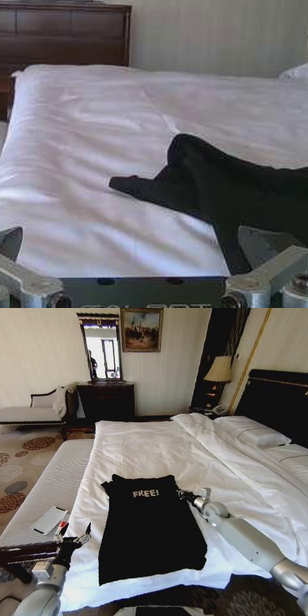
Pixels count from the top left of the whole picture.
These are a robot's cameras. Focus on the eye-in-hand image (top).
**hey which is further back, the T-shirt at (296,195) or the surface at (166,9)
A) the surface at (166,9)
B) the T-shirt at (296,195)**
A

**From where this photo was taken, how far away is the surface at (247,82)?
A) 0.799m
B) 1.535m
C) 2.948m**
B

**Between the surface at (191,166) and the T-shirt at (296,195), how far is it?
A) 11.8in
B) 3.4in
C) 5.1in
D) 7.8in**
C

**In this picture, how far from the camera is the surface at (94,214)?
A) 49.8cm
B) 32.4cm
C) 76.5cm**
A

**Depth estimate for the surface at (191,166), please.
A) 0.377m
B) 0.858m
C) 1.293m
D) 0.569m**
D

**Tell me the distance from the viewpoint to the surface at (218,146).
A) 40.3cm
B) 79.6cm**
B

